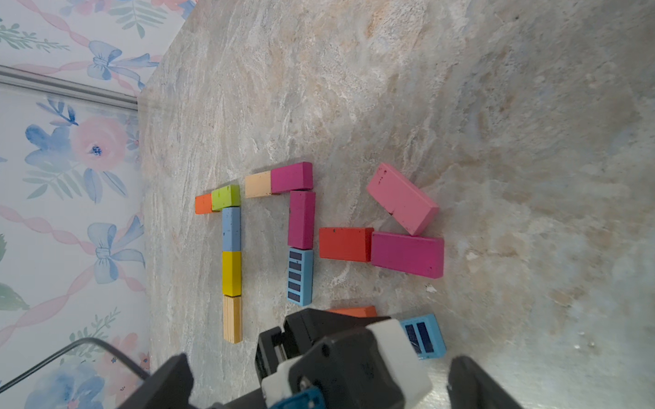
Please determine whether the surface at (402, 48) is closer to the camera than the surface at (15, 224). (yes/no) yes
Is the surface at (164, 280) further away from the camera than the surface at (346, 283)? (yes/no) yes
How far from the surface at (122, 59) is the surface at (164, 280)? approximately 50.2 cm
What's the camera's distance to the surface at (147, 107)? approximately 78.3 cm
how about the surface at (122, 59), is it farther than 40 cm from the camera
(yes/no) yes
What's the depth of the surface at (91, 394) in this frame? approximately 69.9 cm
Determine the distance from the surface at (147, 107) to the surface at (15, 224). approximately 36.8 cm
